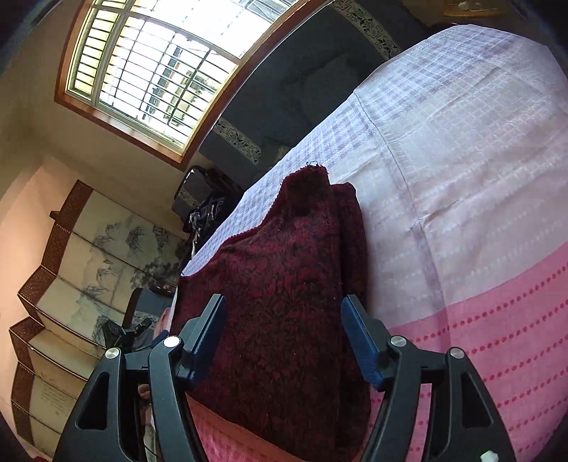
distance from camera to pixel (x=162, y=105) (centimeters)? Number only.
133.4
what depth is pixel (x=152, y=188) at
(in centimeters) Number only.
169.5
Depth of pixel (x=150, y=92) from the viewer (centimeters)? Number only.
123.0
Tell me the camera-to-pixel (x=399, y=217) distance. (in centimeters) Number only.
17.3
